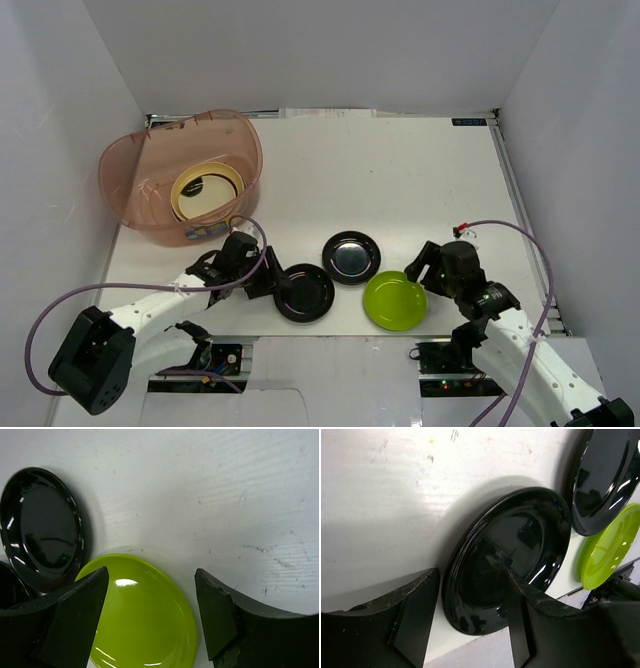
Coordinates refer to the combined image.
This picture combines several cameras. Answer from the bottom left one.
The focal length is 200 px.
Input: I need the distance from the fingertips to the green plate seen at (144, 618). Measure in cm. Format: JSON
Output: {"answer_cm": 7.4}
